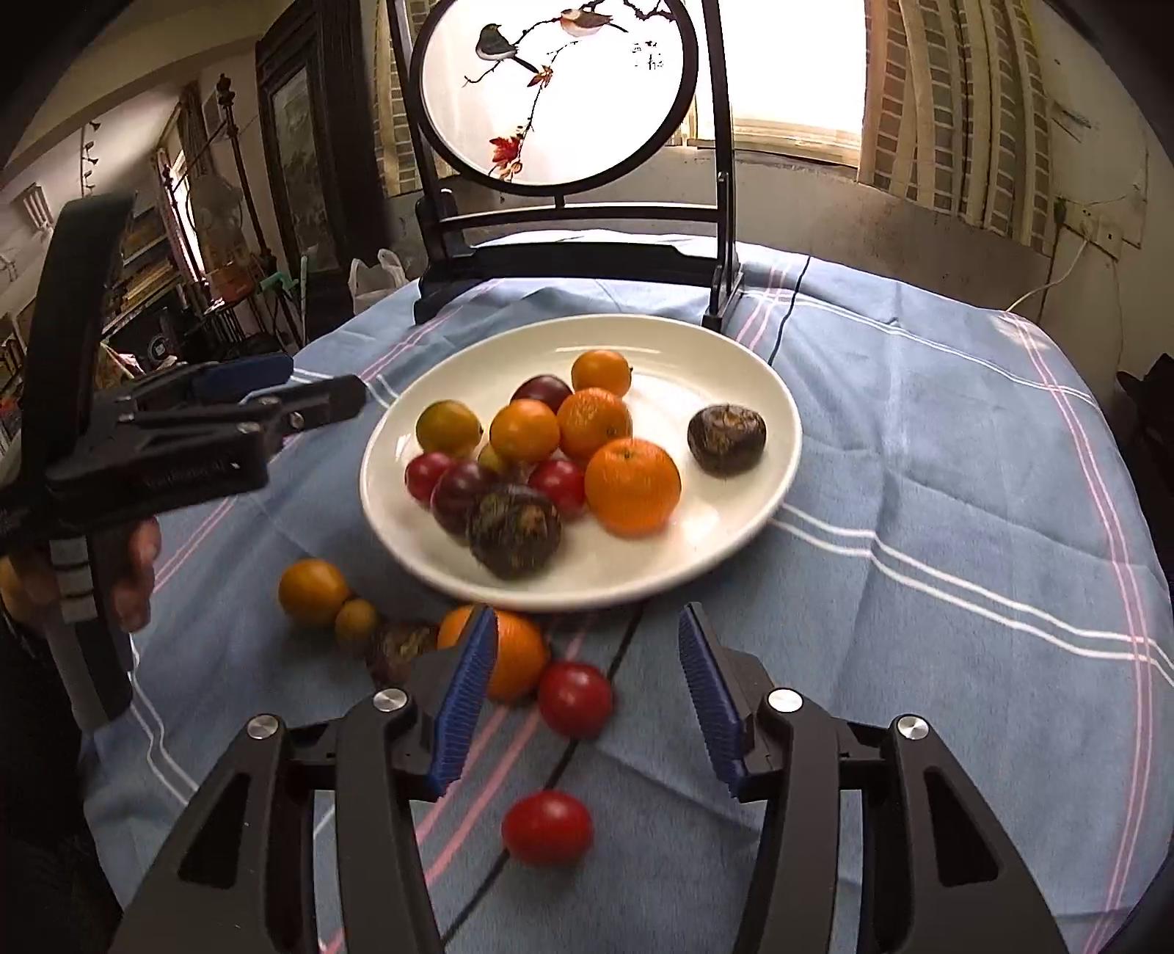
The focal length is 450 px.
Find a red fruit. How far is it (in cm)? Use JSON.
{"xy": [556, 478], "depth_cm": 21.7}
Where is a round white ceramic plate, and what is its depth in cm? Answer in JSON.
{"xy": [687, 369], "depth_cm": 30.4}
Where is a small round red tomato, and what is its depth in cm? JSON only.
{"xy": [548, 829], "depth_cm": 11.7}
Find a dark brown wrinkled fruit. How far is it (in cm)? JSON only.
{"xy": [727, 435], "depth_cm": 22.7}
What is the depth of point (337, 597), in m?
0.20
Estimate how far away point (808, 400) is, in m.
0.29
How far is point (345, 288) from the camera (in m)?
1.33
